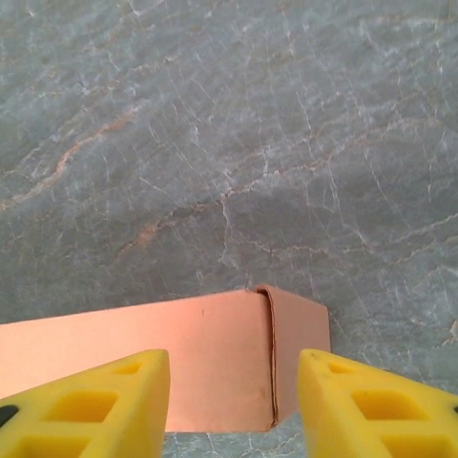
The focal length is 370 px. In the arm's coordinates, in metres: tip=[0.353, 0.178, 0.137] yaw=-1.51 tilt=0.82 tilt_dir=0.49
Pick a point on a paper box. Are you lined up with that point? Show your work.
Paper box: at (234, 343)
Spot straight below the gripper: (266, 359)
Offset right in the picture ≈ -0.011 m
Offset up in the picture ≈ 0.005 m
Picture right, in the arm's axes = (cos(yaw), sin(yaw)) = (cos(-1.51), sin(-1.51)) = (0.061, -0.998)
Picture up, in the arm's axes = (-sin(yaw), cos(yaw)) = (0.998, 0.061)
Move = offset right × picture right + offset up × picture up = -0.011 × (0.061, -0.998) + 0.005 × (0.998, 0.061) = (0.004, 0.011) m
Target = tip + move = (0.353, 0.178) + (0.004, 0.011) = (0.357, 0.189) m
Length of the move = √(0.004² + 0.011²) = 0.012 m
Lined up (within 0.02 m)? 0.012 < 0.02, so yes
